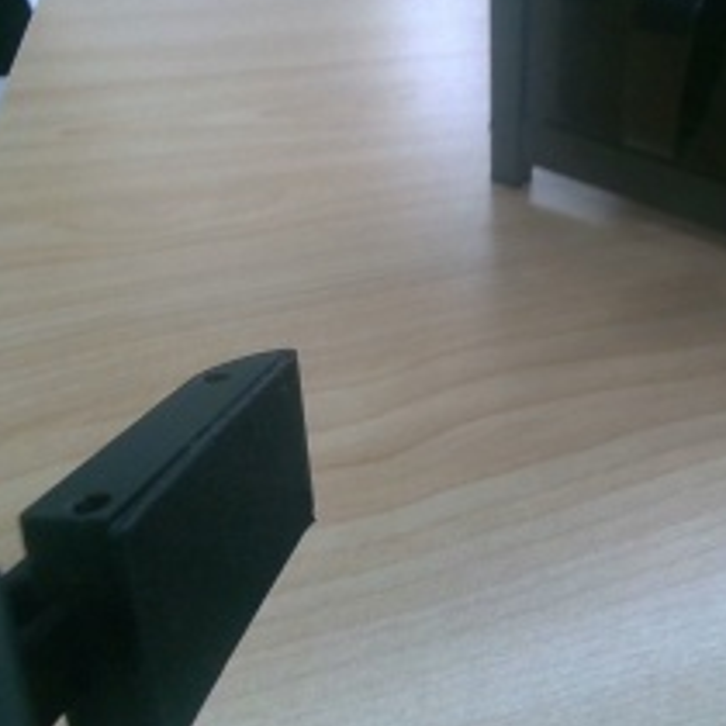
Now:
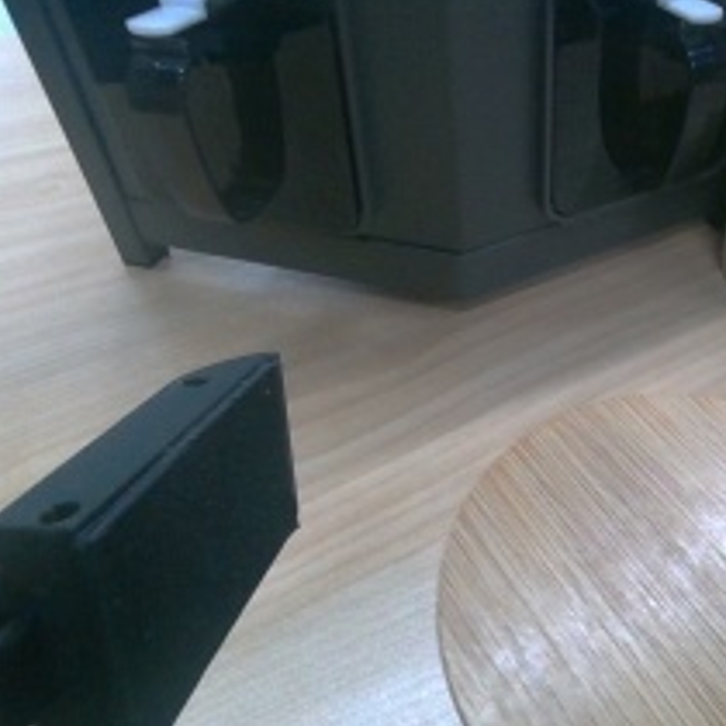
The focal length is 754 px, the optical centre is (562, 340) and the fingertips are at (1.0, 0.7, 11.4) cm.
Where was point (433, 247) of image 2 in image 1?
out of view
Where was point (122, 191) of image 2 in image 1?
[522, 108]
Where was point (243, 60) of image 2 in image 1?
out of view
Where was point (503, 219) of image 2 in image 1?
out of view
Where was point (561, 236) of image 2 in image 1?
out of view
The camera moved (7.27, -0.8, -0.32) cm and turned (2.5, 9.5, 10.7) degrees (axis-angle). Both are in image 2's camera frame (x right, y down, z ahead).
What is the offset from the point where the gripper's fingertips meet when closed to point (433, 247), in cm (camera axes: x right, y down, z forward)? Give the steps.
Same point in image 1: out of view, so can't triangulate
Depth ≈ 21.5 cm
Right of the camera = (x − centre x) × depth ÷ focal length = (433 − 562) × 21.5 ÷ 754 = -3.7 cm
Down from the camera = (y − centre y) × depth ÷ focal length = (247 − 340) × 21.5 ÷ 754 = -2.7 cm
From the fingertips = (right, down, depth) − fingertips = (-3.7, -2.7, 21.5) − (1.0, 0.7, 11.4) = (-4.7, -3.4, 10.1) cm
If I closed now, would that point be between the fingertips? no
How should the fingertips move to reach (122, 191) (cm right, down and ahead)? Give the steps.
Same point in image 1: (522, 108)
Lens distortion: small
Without the rotation = (522, 108) rotated by (-2.5, -9.5, -10.7) degrees = (356, 161)
Disparity in x = 356 − 122 = 234 px
Pixels from centre = 356 − 562 = -206 px
Depth = (focal length × move right − pixels from centre × move ahead) ÷ disparity = (754 × 7.27 − (-206) × (-0.32)) ÷ 234 = (5481.58 − 65.92) ÷ 234 = 5415.66 ÷ 234 = 23.1 cm
Right of the camera = (x − centre x) × depth ÷ focal length = (122 − 562) × 23.1 ÷ 754 = -13.5 cm
Down from the camera = (y − centre y) × depth ÷ focal length = (191 − 340) × 23.1 ÷ 754 = -4.6 cm
From the fingertips = (right, down, depth) − fingertips = (-13.5, -4.6, 23.1) − (1.0, 0.7, 11.4) = (-14.5, -5.3, 11.7) cm
If I closed now, would that point be between the fingertips? no
